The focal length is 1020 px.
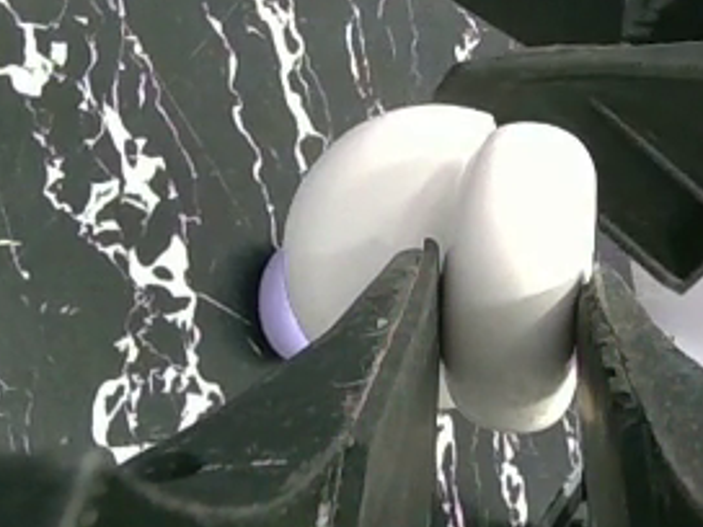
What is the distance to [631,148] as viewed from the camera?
24.0cm

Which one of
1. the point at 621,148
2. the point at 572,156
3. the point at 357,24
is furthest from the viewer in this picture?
the point at 357,24

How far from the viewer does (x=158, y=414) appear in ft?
1.182

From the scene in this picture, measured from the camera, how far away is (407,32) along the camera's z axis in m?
0.515

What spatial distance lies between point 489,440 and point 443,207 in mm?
424

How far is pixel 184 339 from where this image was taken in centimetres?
37.2

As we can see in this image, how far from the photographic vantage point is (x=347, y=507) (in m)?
0.078

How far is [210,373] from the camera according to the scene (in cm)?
38.3

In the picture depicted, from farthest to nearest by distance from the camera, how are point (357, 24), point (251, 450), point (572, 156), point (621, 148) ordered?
point (357, 24) > point (621, 148) > point (572, 156) > point (251, 450)

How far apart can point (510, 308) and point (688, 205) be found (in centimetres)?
12.6

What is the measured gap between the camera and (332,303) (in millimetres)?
172

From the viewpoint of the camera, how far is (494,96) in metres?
0.238

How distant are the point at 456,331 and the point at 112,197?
0.734 feet

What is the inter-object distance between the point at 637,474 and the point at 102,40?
296mm

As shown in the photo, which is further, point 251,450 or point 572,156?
point 572,156

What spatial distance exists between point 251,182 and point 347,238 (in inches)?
9.45

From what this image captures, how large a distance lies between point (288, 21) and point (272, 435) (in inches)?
14.29

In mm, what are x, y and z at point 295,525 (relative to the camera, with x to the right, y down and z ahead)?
(-3, 15, 64)

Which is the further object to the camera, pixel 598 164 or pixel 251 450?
pixel 598 164

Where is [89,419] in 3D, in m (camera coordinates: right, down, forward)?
(-0.079, 0.047, 0.336)

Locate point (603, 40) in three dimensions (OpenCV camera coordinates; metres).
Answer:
(0.077, -0.068, 0.300)

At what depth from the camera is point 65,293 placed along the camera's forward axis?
0.330m
